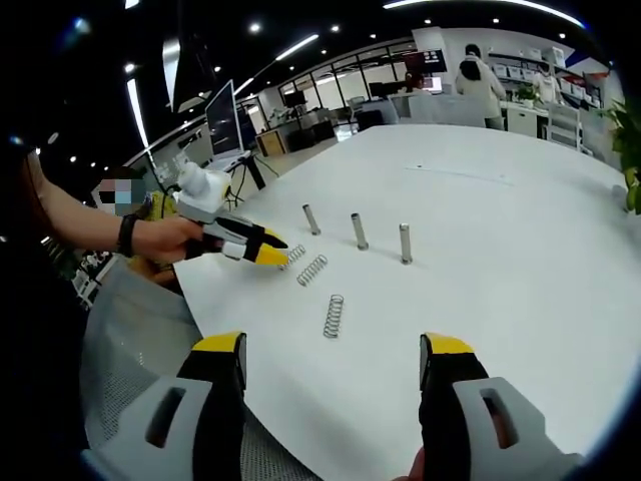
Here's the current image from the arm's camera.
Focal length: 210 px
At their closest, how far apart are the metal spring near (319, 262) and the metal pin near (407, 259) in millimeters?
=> 110
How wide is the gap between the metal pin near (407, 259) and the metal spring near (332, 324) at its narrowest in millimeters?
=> 91
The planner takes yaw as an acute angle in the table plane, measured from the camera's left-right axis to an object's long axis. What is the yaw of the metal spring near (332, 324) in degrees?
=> 78
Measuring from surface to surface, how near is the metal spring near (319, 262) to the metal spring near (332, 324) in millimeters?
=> 50
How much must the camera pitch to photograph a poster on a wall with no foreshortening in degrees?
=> 35
